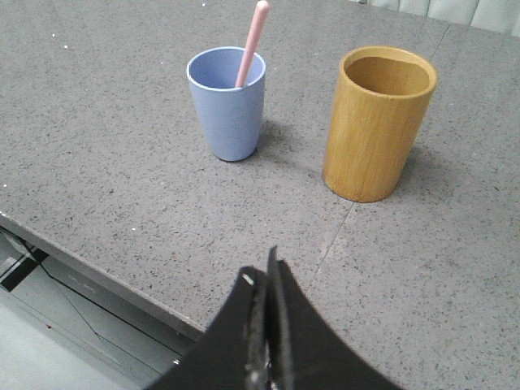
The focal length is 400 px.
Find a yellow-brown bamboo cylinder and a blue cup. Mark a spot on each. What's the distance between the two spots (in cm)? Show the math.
Yellow-brown bamboo cylinder: at (387, 83), depth ≈ 38.3 cm
Blue cup: at (230, 111), depth ≈ 38.6 cm
Difference across the image ≈ 15.2 cm
Depth difference = 38.6 - 38.3 = 0.3 cm
Distance = √(difference across the image² + depth difference²) = √(15.2² + 0.3²) = 15.2 cm
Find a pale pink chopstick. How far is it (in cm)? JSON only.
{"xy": [257, 32], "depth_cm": 29.7}
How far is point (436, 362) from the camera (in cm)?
30.5
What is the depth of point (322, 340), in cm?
7.5
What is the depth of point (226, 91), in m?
0.366
